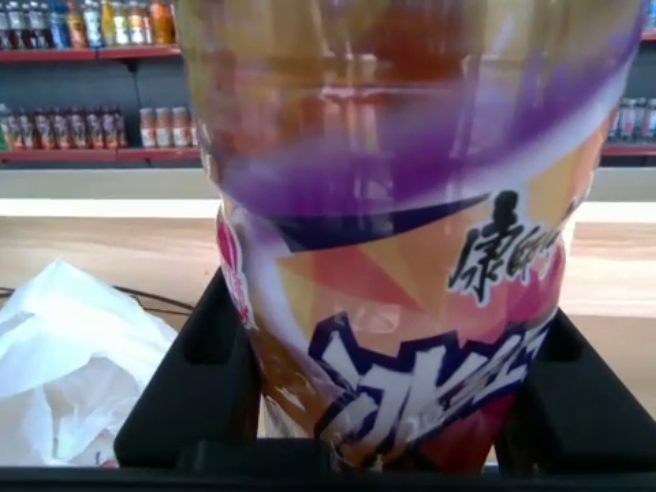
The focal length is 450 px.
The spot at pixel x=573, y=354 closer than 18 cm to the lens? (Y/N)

Y

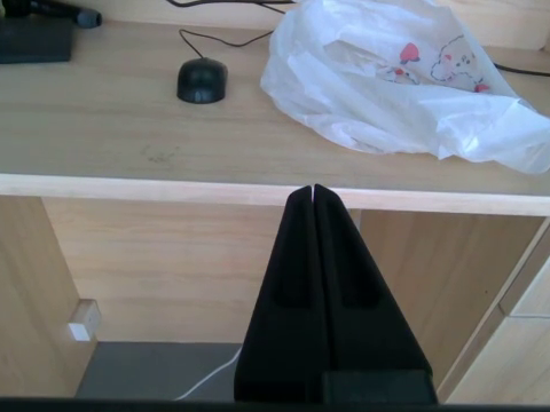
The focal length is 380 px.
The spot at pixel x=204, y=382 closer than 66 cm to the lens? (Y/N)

N

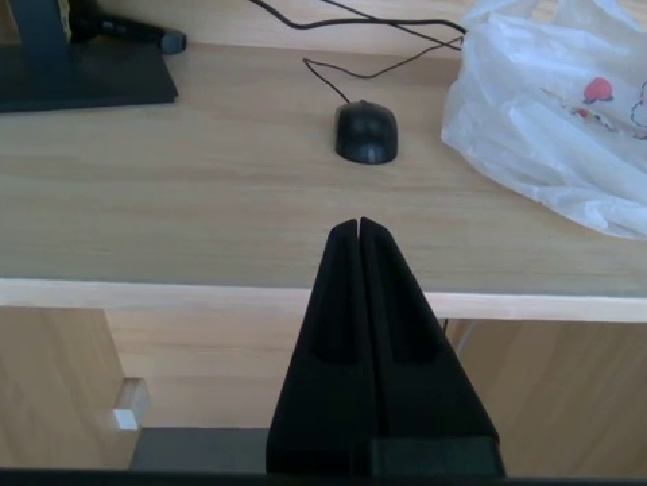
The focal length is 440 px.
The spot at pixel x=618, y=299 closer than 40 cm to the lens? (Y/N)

Y

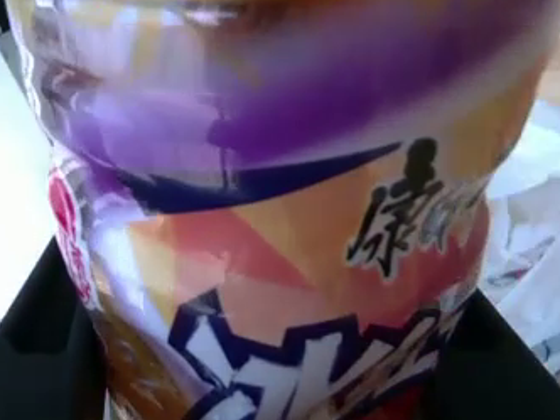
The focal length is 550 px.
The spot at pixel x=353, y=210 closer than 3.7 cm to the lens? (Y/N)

N

